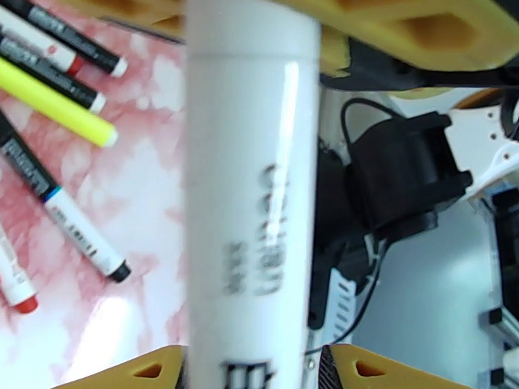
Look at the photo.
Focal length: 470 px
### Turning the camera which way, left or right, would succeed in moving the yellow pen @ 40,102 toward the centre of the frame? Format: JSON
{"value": "left"}

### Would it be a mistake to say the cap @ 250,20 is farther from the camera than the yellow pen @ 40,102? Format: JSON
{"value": "yes"}

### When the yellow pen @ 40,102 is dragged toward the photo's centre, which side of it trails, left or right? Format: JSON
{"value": "left"}

